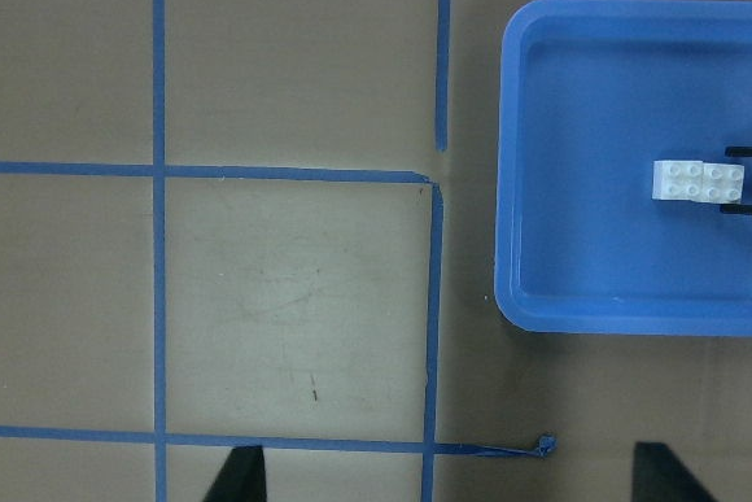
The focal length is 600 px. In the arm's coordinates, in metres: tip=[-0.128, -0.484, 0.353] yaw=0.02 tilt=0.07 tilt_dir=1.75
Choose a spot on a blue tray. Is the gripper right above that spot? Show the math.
Blue tray: at (616, 86)
Where the gripper would land: (427, 281)
Gap right in the picture ≈ 0.159 m
Gap up in the picture ≈ 0.163 m
Picture right, in the arm's axes = (cos(yaw), sin(yaw)) = (cos(0.02), sin(0.02)) = (1.000, 0.020)
Picture up, in the arm's axes = (-sin(yaw), cos(yaw)) = (-0.020, 1.000)
Move = gap right * picture right + gap up * picture up = 0.159 * (1.000, 0.020) + 0.163 * (-0.020, 1.000) = (0.156, 0.166) m
New position = tip + move = (-0.128, -0.484) + (0.156, 0.166) = (0.028, -0.318) m
Length of the move = sqrt(0.156^2 + 0.166^2) = 0.228 m
Lined up (within 0.02 m)? 0.228 >= 0.02, so no
